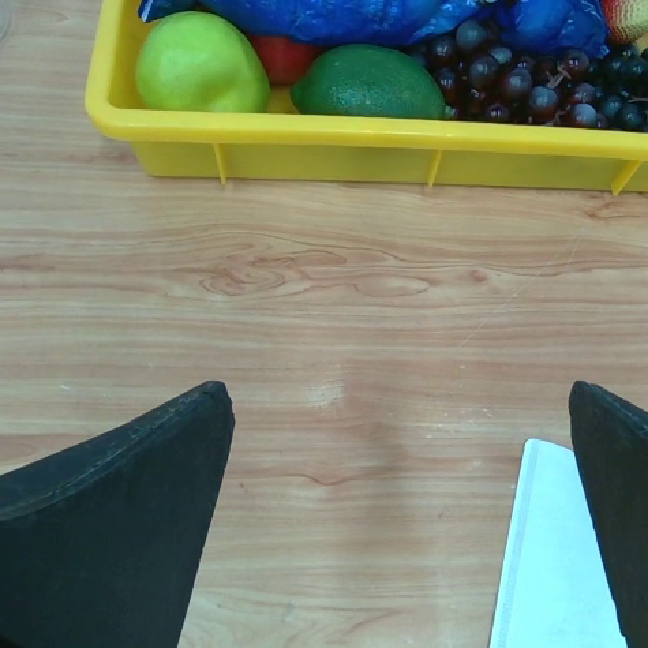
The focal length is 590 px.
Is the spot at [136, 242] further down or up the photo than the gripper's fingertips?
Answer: up
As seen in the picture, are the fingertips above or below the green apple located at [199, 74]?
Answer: below
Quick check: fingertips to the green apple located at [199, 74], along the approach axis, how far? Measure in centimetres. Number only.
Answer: 21.2
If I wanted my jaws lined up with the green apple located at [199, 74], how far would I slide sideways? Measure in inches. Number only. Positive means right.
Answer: -4.0
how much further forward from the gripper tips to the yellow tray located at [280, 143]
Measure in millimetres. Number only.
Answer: 201
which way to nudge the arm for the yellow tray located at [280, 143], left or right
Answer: left
